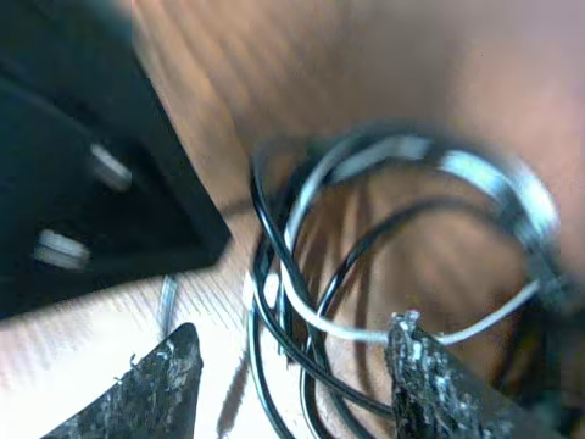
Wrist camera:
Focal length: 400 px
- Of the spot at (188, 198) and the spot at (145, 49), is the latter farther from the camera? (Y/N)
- Y
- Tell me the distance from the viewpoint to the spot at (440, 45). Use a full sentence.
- As far as I can tell, the spot at (440, 45) is 0.207 m from the camera.
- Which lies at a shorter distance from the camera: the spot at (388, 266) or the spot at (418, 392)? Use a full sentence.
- Of the spot at (388, 266) and the spot at (418, 392), the shallower in depth is the spot at (418, 392).
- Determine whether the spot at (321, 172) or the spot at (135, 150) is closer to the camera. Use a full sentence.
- Of the spot at (135, 150) and the spot at (321, 172), the one nearer the lens is the spot at (135, 150).
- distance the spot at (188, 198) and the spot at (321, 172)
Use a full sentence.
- The actual distance between the spot at (188, 198) and the spot at (321, 172) is close to 0.067 m.
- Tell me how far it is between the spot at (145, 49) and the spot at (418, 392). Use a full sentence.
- The real-world distance between the spot at (145, 49) and the spot at (418, 392) is approximately 0.244 m.
